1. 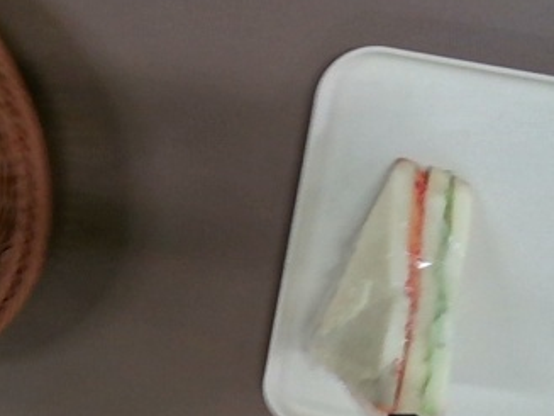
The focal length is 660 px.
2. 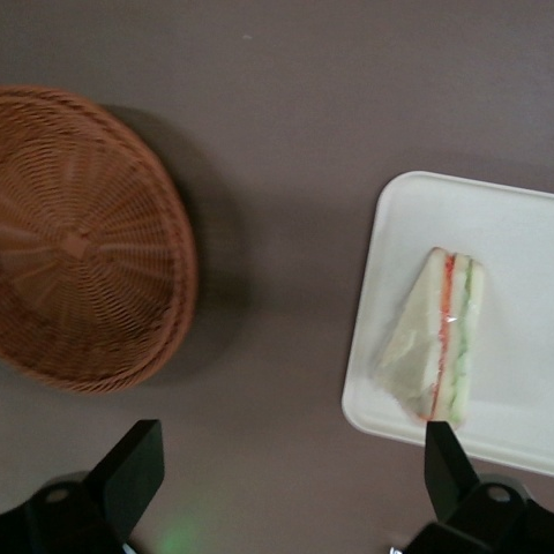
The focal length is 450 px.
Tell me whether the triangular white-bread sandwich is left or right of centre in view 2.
right
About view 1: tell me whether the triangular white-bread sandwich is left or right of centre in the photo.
right
